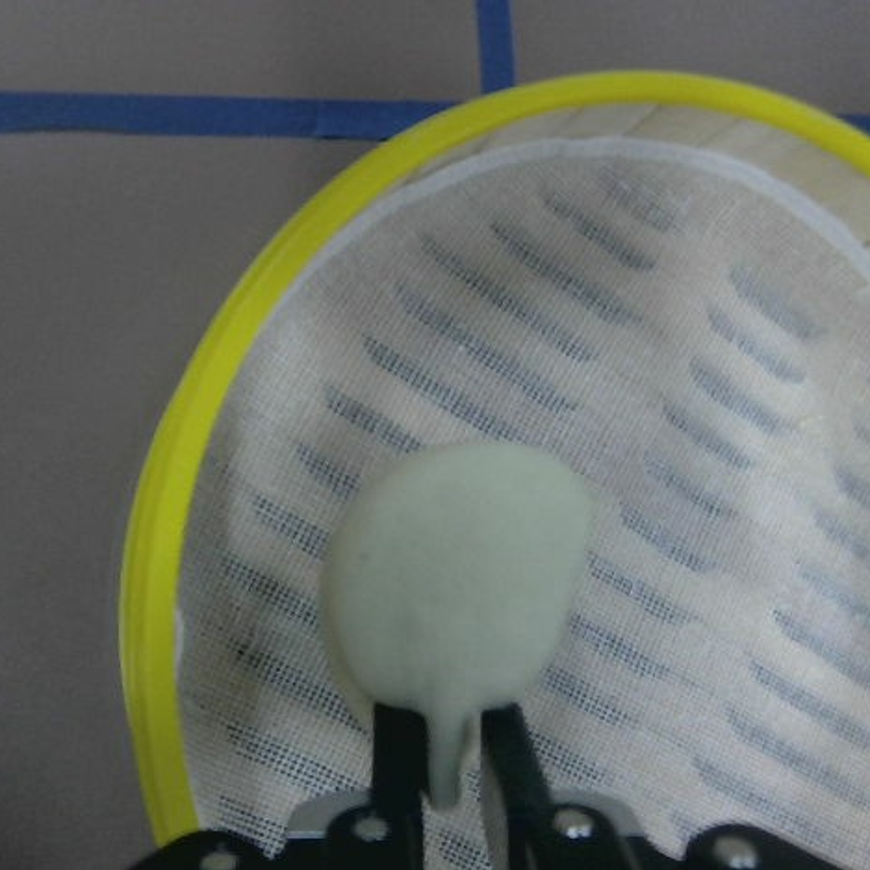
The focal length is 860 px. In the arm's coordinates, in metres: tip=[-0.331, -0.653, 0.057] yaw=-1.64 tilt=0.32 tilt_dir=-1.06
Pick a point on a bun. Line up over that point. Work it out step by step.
Bun: pixel (462, 574)
Where the gripper would land: (447, 756)
Offset right in the picture ≈ 0.003 m
Offset up in the picture ≈ 0.034 m
Picture right, in the arm's axes = (cos(yaw), sin(yaw)) = (cos(-1.64), sin(-1.64)) = (-0.069, -0.998)
Picture up, in the arm's axes = (-sin(yaw), cos(yaw)) = (0.998, -0.069)
Move = offset right · picture right + offset up · picture up = 0.003 · (-0.069, -0.998) + 0.034 · (0.998, -0.069) = (0.034, -0.005) m
New position = tip + move = (-0.331, -0.653) + (0.034, -0.005) = (-0.297, -0.658) m
Length of the move = √(0.034² + (-0.005)²) = 0.034 m
Lined up before the move (within 0.02 m)? 0.034 ≥ 0.02, so no
